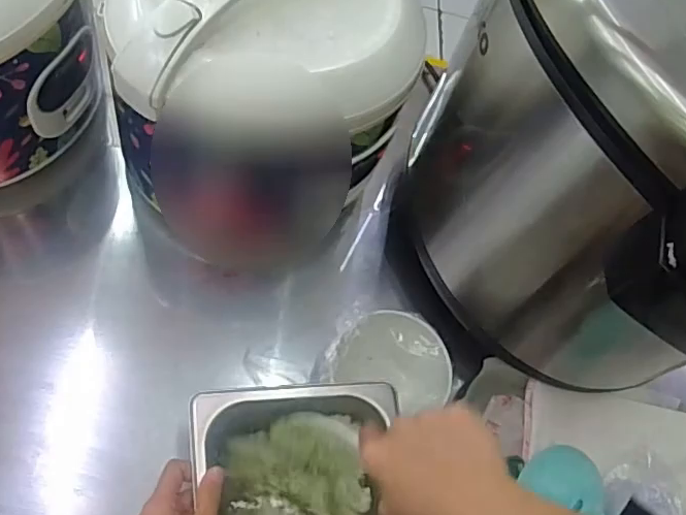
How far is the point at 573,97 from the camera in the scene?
1.154 ft

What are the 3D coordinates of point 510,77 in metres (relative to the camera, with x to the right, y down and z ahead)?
(0.129, -0.140, 0.460)

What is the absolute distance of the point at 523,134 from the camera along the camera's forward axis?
48.8 cm

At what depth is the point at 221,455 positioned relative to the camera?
480mm

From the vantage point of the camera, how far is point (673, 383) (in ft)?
2.07

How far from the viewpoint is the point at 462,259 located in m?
0.57

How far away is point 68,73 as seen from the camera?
20.01 inches

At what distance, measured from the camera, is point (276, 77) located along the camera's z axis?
0.45 metres

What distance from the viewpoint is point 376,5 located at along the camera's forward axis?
1.514 ft

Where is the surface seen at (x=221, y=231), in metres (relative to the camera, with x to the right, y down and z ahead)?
(-0.112, -0.025, 0.586)

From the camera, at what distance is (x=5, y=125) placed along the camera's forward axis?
478mm

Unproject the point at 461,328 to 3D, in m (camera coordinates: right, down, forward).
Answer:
(0.112, 0.065, 0.593)
